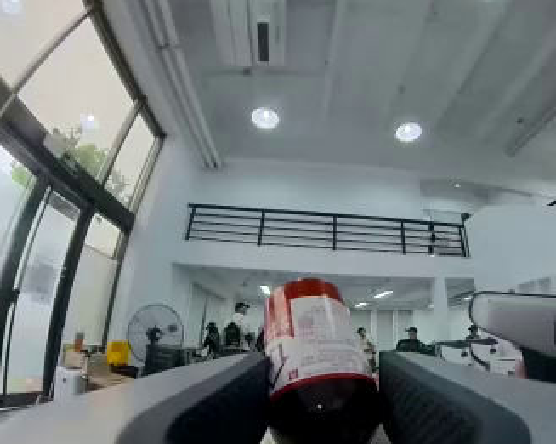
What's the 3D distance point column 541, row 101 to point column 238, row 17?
Around 661 centimeters, point to point.
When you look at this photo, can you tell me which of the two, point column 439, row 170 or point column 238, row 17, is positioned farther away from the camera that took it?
Point column 439, row 170 is the farther one.
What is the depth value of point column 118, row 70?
The depth is 322 centimeters.
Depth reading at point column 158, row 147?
Point column 158, row 147 sits about 459 centimeters away.
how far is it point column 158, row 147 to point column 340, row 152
Approximately 389 centimeters.
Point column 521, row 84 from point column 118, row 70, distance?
approx 754 centimeters
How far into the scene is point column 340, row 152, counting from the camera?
About 582 centimeters.
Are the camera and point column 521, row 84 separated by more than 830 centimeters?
Nope
